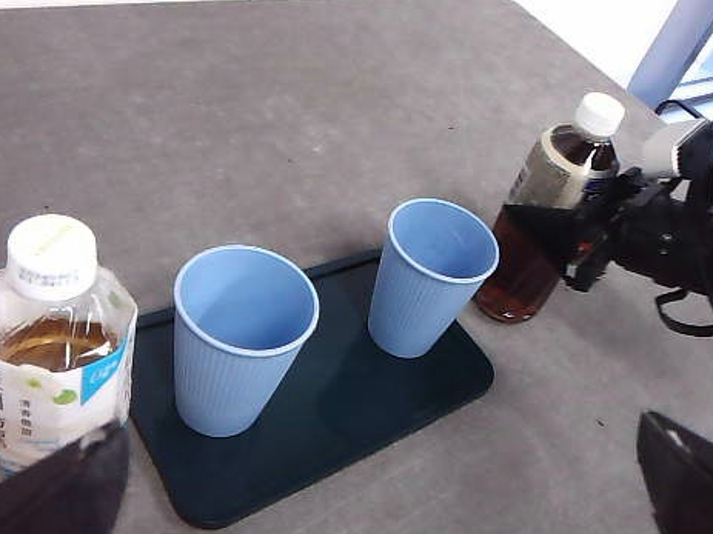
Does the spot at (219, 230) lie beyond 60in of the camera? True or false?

false

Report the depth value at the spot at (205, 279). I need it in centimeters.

approximately 42.7cm

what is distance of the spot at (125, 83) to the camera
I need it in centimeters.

approximately 70.4cm

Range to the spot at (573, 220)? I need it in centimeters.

approximately 51.1cm

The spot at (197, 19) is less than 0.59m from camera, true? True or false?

false

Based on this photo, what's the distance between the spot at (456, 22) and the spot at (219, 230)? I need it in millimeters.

approximately 611mm

